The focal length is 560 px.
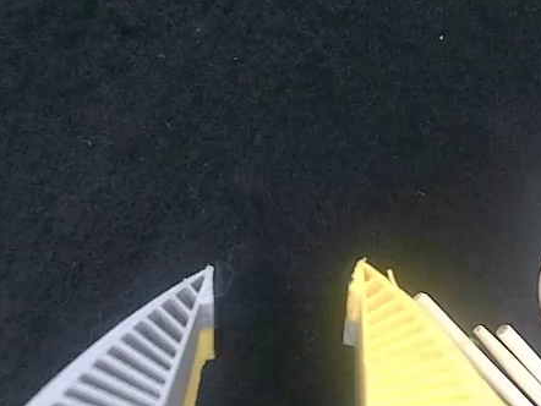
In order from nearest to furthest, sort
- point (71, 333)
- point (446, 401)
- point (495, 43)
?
point (446, 401) < point (71, 333) < point (495, 43)

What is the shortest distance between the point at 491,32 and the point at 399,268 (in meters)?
0.096

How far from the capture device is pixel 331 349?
17.2cm

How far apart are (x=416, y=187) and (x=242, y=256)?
0.064 m

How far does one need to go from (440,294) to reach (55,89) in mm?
136

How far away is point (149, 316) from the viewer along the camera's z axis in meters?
0.113

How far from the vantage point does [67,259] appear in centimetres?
15.9

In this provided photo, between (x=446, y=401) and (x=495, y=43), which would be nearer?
(x=446, y=401)

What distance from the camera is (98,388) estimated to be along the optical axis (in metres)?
0.093

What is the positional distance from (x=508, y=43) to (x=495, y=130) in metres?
0.035

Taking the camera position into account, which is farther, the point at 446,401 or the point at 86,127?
the point at 86,127

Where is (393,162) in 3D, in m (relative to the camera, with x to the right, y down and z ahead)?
(0.042, -0.014, 0.188)

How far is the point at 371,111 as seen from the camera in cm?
18.8

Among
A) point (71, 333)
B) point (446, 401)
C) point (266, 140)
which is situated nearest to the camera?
point (446, 401)

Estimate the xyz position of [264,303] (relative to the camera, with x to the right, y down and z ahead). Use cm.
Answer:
(-0.2, 3.1, 17.0)

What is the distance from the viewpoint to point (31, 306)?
154mm

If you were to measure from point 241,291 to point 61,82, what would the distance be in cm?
8.2

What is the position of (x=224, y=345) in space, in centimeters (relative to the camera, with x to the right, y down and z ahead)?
(-1.4, 4.2, 16.5)

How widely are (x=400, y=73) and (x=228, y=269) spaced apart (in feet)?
0.298

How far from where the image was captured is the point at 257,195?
0.175 metres

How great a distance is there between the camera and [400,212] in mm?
185

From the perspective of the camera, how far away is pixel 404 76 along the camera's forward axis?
0.636 ft

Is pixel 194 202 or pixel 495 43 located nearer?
pixel 194 202
